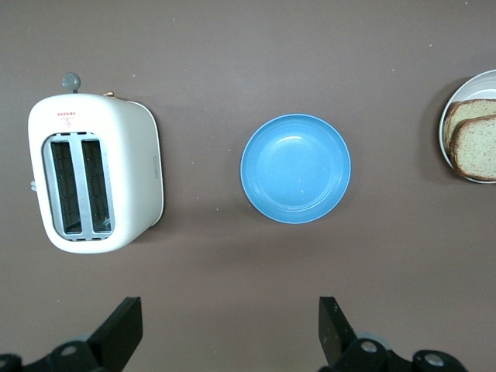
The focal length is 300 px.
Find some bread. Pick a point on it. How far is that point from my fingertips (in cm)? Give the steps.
Where the fingertips would meet: at (231, 302), depth ≈ 16.4 cm
Bread: at (473, 145), depth ≈ 51.1 cm
Ahead = object depth - fingertip depth = 51.1 - 16.4 = 34.7 cm
Right of the fingertips ≈ 39.2 cm
Down from the fingertips ≈ -13.8 cm
Straight-line distance = √(ahead² + right² + down²) = √(34.7² + 39.2² + (-13.8)²) = 54.1 cm
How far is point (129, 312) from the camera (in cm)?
13.6
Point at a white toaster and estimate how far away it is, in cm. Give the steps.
Location: (95, 145)
Edges: (88, 93), (106, 251)
Apparent size = √((106 - 88)² + (251 - 93)²) = 159 px
Actual size ≈ 21.3 cm
Depth = focal length · actual size / apparent size = 300 · 21.3 / 159 = 40.2 cm
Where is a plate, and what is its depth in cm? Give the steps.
Location: (295, 160)
Edges: (240, 168), (350, 168)
Apparent size = 350 - 240 = 110 px
Actual size ≈ 19.8 cm
Depth = focal length · actual size / apparent size = 300 · 19.8 / 110 = 54.0 cm
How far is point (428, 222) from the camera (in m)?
0.58
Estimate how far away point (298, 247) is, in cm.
58.6
